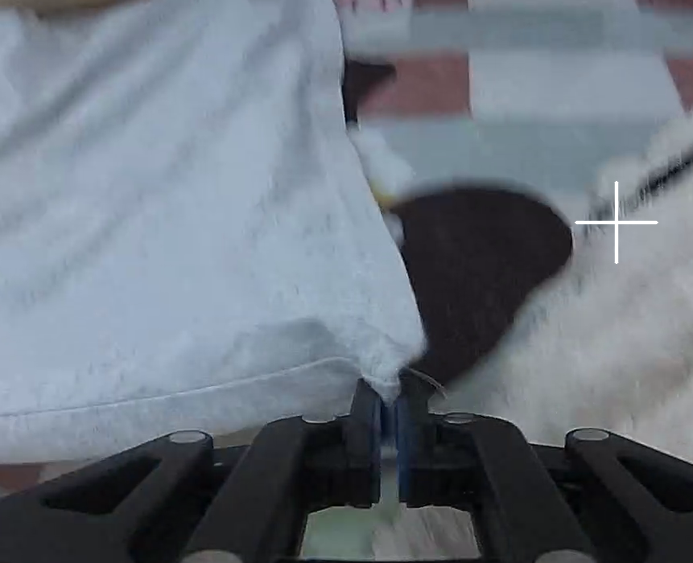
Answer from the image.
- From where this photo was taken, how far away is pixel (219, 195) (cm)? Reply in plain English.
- The depth of pixel (219, 195) is 35.7 cm.
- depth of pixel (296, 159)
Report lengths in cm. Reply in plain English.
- The camera sees pixel (296, 159) at a depth of 35.9 cm.
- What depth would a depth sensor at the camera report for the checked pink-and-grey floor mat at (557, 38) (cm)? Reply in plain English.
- The checked pink-and-grey floor mat at (557, 38) is at a depth of 39.0 cm.
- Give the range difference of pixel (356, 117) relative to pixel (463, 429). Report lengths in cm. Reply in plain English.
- Pixel (356, 117) is more remote from the camera than pixel (463, 429) by 28.5 cm.
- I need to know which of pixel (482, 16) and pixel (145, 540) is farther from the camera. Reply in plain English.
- Of pixel (482, 16) and pixel (145, 540), the one sitting further away is pixel (482, 16).
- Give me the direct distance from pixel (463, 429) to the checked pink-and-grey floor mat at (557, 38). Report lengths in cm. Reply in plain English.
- Going straight from pixel (463, 429) to the checked pink-and-grey floor mat at (557, 38) covers 38.1 cm.
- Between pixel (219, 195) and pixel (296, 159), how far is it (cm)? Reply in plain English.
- As the crow flies, pixel (296, 159) to pixel (219, 195) is 5.2 cm.
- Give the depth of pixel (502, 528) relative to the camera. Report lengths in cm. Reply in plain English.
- Seen from the camera, pixel (502, 528) lies at a depth of 6.3 cm.
